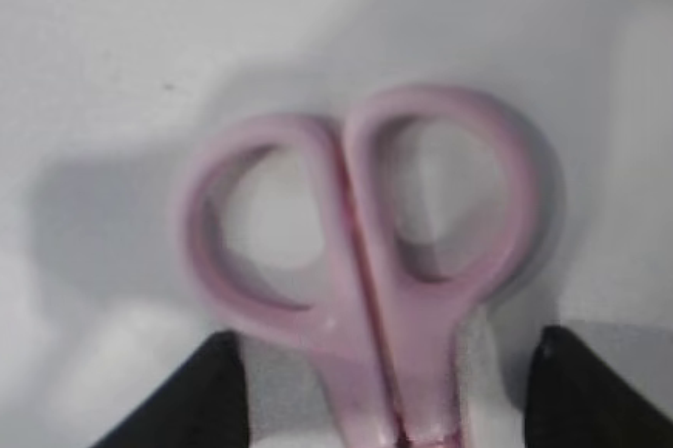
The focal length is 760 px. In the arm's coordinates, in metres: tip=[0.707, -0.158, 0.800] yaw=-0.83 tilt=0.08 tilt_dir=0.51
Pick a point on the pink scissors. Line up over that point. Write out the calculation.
Pink scissors: at (366, 237)
Spot straight below the gripper: (383, 350)
Error right in the image ≈ -0.003 m
Error up in the image ≈ 0.020 m
Image right, in the arm's axes = (cos(yaw), sin(yaw)) = (cos(-0.83), sin(-0.83)) = (0.675, -0.738)
Image up, in the arm's axes = (-sin(yaw), cos(yaw)) = (0.738, 0.675)
Move = error right * image right + error up * image up = -0.003 * (0.675, -0.738) + 0.020 * (0.738, 0.675) = (0.013, 0.016) m
New position = tip + move = (0.707, -0.158) + (0.013, 0.016) = (0.720, -0.142) m
Distance to move = sqrt(0.013^2 + 0.016^2) = 0.021 m
Already lined up (within 0.02 m)? 0.021 >= 0.02, so no
